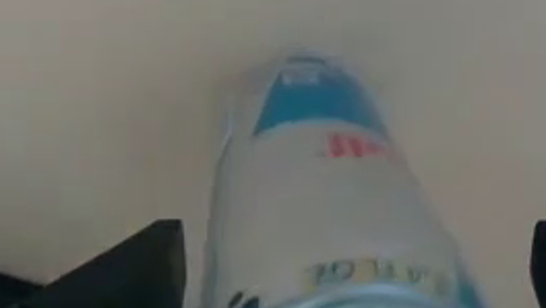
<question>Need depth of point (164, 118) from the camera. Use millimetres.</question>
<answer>208 mm</answer>
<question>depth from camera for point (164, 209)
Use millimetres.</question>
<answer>220 mm</answer>
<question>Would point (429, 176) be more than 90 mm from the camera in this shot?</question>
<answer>yes</answer>
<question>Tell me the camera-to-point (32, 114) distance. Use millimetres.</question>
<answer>204 mm</answer>
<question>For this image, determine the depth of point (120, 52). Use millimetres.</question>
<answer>199 mm</answer>
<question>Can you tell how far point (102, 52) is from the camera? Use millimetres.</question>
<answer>198 mm</answer>
